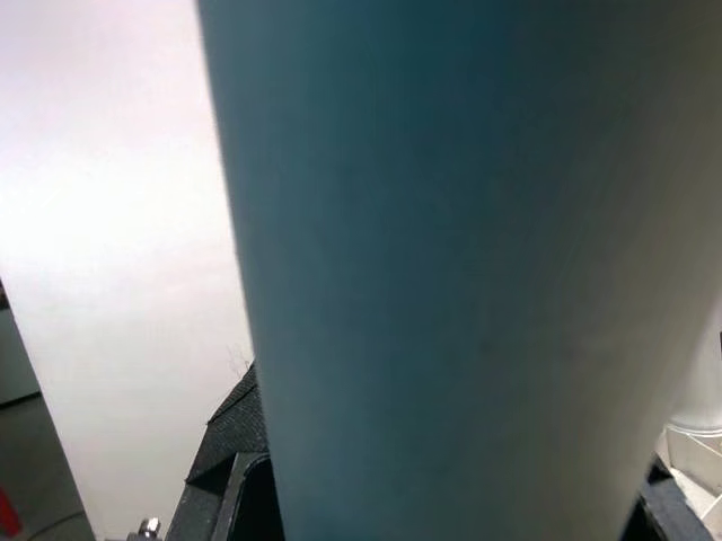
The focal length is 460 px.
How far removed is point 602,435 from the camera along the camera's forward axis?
0.06 m

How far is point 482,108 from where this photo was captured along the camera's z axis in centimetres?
4.6

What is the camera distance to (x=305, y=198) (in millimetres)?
52

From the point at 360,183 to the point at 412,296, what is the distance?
0.047ft

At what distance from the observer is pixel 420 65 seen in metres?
0.04

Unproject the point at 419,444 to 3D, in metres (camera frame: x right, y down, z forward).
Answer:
(0.007, 0.023, 0.060)

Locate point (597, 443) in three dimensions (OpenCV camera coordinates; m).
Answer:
(0.031, 0.023, 0.060)

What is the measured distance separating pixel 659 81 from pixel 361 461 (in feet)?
0.19

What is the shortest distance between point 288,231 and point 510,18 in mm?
33

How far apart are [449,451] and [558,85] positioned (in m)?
0.05

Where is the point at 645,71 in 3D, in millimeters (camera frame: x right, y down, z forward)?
(28, -20, 46)

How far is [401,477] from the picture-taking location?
0.06 m

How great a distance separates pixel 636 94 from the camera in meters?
0.05

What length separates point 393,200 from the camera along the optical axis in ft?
0.16

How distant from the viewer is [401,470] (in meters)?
0.06

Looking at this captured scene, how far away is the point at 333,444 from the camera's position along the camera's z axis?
2.49 inches
